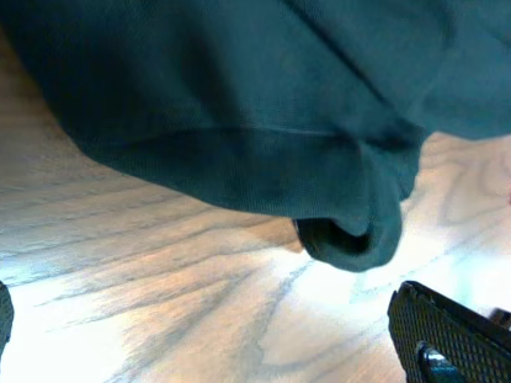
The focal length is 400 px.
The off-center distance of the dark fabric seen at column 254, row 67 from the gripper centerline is 2.0 cm to the right.
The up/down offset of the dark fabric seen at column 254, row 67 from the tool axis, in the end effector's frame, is 3.8 cm up.
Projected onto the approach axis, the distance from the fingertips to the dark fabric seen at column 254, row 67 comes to 8.0 cm.
